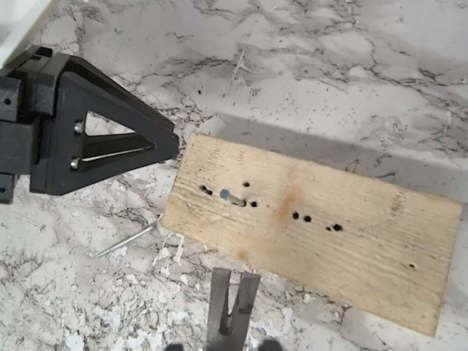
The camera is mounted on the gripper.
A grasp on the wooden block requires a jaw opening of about 7.7 centimeters.
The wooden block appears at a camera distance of 25.4 centimeters.
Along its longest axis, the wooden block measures 19.5 centimeters.
